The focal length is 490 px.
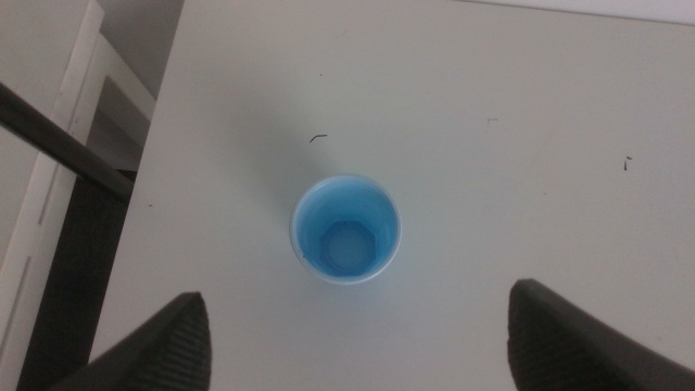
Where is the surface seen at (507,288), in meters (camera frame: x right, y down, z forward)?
(0.124, 0.071, 0.380)

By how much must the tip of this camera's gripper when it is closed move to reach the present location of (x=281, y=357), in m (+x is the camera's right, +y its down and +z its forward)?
(-0.052, 0.089, 0.247)

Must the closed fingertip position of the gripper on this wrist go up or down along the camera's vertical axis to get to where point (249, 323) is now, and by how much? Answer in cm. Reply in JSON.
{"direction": "down", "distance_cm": 6.6}

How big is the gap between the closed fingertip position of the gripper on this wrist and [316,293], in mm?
267

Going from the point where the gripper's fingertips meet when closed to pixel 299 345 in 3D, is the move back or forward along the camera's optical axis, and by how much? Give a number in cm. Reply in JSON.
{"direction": "forward", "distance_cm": 24.9}

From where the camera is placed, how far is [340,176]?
0.32m

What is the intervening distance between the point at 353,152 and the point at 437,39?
5.34 inches

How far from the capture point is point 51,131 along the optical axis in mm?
301

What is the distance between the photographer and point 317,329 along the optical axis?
0.37 m

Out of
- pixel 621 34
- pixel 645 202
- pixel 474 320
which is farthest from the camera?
pixel 621 34

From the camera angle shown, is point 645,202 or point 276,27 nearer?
point 645,202

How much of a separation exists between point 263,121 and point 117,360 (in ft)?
1.17

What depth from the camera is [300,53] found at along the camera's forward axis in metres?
0.45

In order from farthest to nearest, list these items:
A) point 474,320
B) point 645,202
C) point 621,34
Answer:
point 621,34 > point 645,202 > point 474,320

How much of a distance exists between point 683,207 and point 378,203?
25.9 centimetres

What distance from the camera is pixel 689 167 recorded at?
16.11 inches

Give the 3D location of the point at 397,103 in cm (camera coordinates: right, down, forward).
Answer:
(4.5, -8.1, 43.1)

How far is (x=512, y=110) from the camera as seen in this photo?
427mm

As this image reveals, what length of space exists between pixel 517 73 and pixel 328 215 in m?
0.22

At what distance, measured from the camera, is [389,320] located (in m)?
0.37

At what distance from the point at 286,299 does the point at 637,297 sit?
10.57 inches

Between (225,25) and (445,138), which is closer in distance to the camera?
(445,138)

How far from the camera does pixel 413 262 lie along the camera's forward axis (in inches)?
15.26

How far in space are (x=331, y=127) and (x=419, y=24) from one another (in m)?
0.13

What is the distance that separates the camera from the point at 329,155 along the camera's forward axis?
41.7 cm

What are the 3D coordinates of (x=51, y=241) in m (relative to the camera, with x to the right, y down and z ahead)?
(-0.268, 0.042, 0.448)
